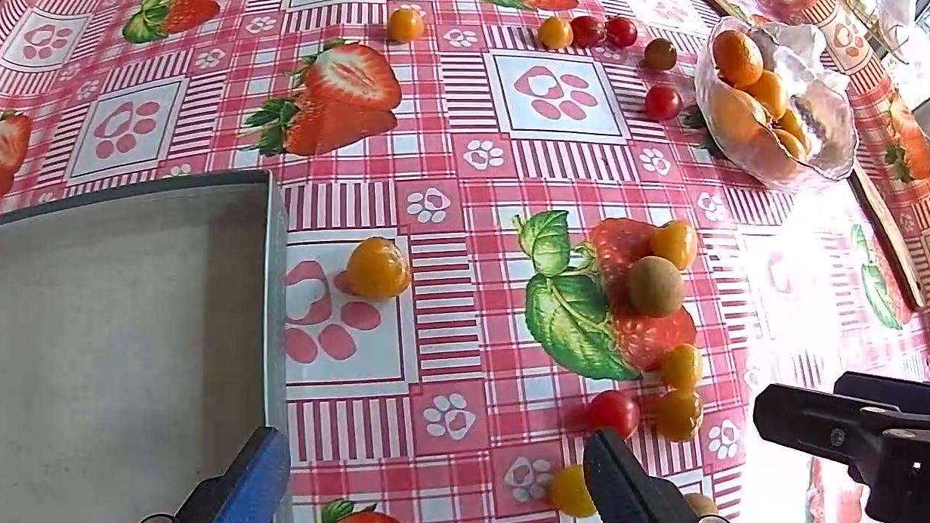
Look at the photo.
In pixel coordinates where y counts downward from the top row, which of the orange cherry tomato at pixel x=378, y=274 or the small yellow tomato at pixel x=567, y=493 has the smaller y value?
the orange cherry tomato

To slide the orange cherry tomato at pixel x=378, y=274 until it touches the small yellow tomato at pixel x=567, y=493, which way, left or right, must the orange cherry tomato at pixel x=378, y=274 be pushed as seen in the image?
right

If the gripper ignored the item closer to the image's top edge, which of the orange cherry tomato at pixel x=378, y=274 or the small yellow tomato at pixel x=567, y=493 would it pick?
the small yellow tomato

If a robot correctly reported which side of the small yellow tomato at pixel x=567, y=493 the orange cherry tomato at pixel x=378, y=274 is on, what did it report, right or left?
left

